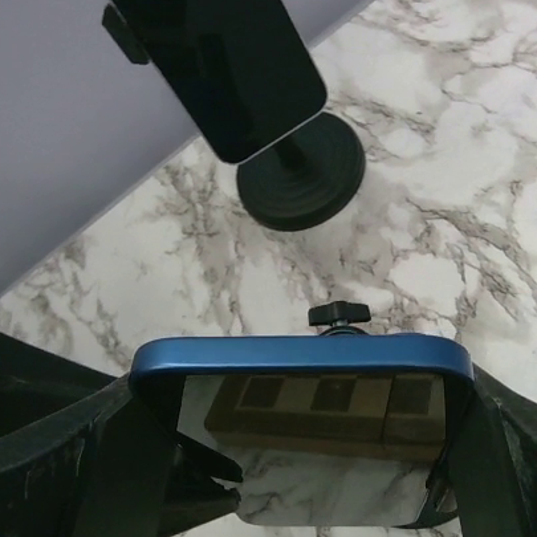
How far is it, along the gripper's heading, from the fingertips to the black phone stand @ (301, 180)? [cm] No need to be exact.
26

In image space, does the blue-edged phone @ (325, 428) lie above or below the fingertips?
Below.

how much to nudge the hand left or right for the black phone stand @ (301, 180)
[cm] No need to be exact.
left 2

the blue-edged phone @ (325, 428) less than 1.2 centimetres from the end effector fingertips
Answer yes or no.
No.

